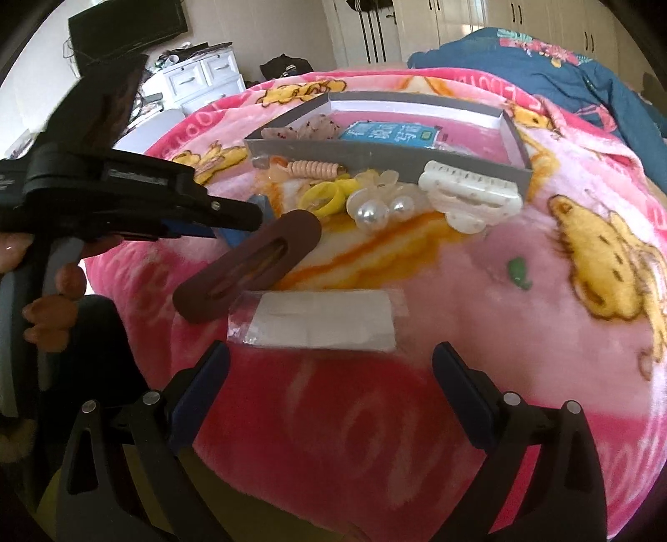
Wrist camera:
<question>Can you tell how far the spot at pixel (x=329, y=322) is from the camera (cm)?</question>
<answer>roughly 12.1 centimetres</answer>
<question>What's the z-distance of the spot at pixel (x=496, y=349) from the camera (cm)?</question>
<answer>roughly 10.5 centimetres</answer>
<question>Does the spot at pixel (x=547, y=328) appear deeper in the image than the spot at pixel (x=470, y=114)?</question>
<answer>no</answer>
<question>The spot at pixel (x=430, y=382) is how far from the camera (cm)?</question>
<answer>roughly 10.4 centimetres</answer>
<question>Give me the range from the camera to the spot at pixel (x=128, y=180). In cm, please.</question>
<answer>roughly 7.2 centimetres</answer>
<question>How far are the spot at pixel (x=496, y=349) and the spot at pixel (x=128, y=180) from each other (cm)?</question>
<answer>roughly 18.2 centimetres</answer>
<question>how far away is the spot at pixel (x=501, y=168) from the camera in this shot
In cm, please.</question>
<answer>roughly 15.6 centimetres</answer>
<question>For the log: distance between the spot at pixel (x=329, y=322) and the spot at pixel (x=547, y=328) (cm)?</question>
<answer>roughly 12.3 centimetres</answer>
